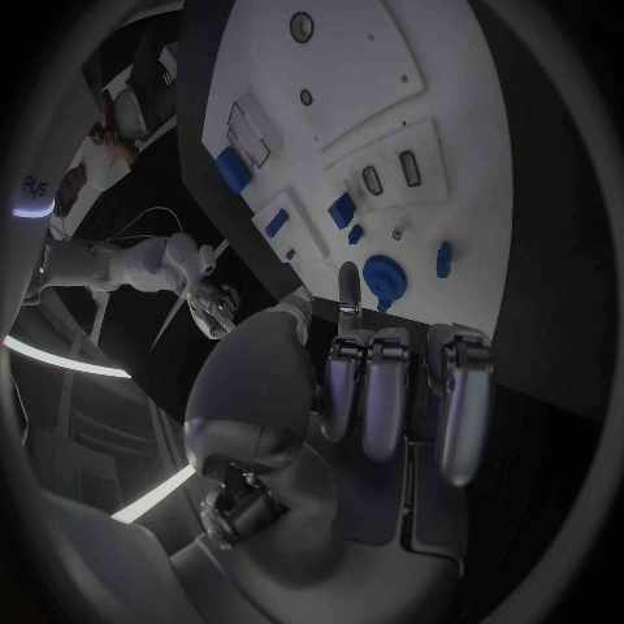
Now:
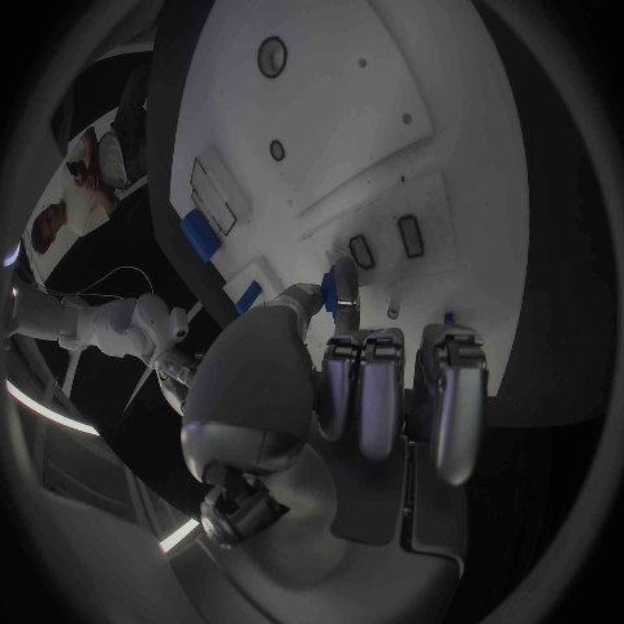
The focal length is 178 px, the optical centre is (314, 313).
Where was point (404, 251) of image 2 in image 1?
[405, 180]
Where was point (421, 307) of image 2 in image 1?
[423, 234]
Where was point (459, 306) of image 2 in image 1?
[453, 236]
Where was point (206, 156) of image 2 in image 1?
[242, 101]
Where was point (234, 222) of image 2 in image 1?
[267, 156]
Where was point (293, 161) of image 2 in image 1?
[319, 106]
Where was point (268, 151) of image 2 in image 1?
[298, 98]
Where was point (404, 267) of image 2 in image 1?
[406, 194]
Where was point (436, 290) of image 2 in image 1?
[434, 219]
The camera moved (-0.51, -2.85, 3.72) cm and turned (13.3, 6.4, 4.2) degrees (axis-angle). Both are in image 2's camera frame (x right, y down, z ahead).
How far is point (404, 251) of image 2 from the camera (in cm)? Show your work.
Same point in image 1: (405, 180)
Lens distortion: too large to triangulate
Depth ≈ 10.7 cm
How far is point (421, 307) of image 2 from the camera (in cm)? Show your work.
Same point in image 1: (423, 234)
Lens distortion: too large to triangulate
Depth ≈ 13.7 cm
